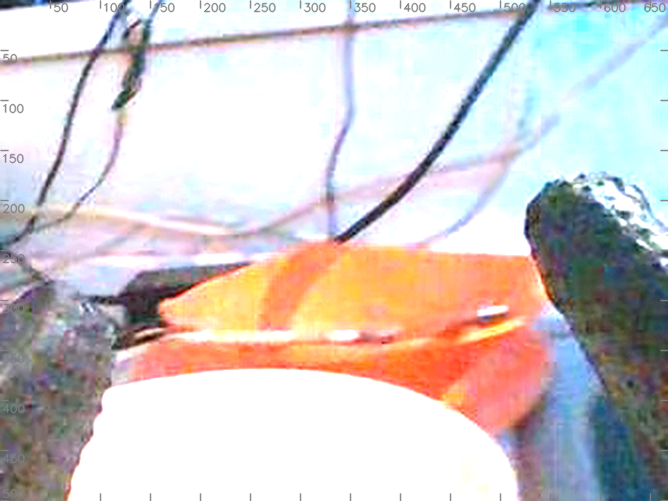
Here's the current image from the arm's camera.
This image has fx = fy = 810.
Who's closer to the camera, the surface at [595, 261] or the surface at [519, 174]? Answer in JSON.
{"result": "surface at [595, 261]"}
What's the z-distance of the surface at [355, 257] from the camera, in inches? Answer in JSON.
{"result_in": 21}
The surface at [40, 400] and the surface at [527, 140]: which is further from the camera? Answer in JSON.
{"result": "surface at [527, 140]"}
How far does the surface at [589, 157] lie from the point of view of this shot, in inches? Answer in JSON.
{"result_in": 22}
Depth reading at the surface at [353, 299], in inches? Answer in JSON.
{"result_in": 20}
